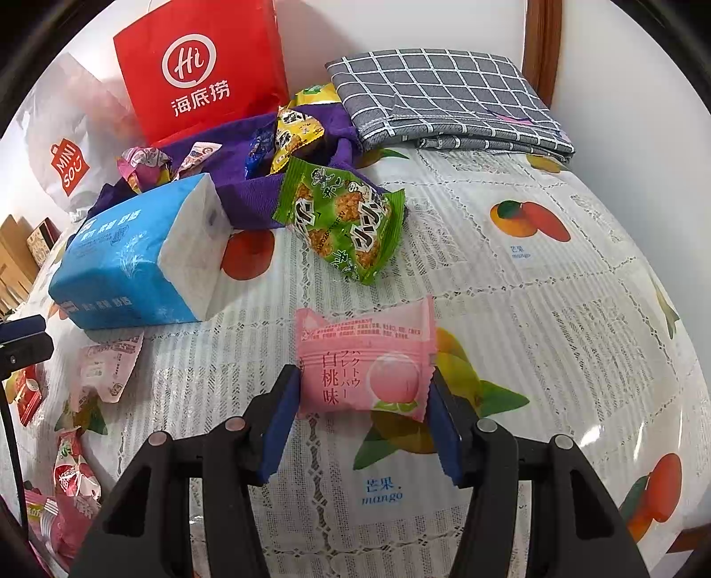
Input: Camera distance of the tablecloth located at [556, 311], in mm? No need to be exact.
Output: 140 millimeters
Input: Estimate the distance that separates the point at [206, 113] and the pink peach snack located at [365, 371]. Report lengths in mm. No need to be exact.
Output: 398 millimeters
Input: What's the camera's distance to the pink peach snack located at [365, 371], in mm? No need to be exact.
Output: 105 millimeters
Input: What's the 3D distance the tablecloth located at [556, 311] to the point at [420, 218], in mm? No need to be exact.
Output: 115 millimeters
